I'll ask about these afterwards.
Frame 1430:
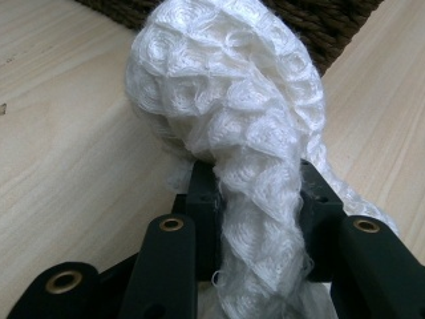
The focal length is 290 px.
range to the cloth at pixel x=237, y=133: 7.6 cm
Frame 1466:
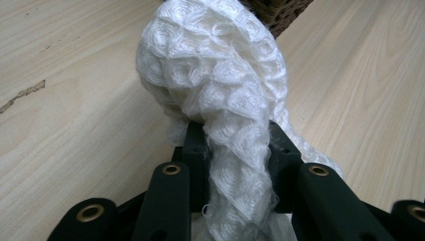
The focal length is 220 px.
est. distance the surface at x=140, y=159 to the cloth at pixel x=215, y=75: 8.5 cm
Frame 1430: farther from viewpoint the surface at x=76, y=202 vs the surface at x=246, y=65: The surface at x=76, y=202
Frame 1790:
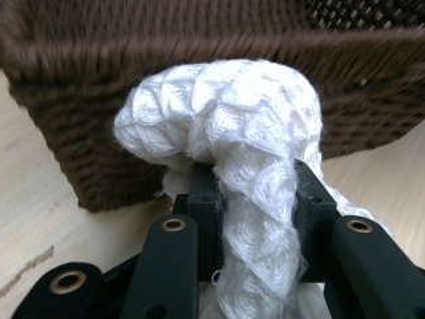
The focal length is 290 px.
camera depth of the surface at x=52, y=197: 19.2 cm
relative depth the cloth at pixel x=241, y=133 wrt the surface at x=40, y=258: -9.9 cm
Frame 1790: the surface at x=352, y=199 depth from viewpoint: 21.6 cm
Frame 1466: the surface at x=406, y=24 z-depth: 25.4 cm
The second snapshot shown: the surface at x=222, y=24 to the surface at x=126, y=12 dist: 13.4 cm
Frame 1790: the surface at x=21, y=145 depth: 20.8 cm
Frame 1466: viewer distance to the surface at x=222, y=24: 8.2 cm
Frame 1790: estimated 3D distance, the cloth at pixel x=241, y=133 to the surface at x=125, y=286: 4.5 cm
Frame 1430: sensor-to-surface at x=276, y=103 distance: 7.9 cm
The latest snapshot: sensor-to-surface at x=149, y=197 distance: 19.3 cm
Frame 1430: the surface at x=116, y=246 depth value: 13.0 cm
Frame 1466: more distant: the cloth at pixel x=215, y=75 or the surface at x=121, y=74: The surface at x=121, y=74
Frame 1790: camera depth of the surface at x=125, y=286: 6.7 cm
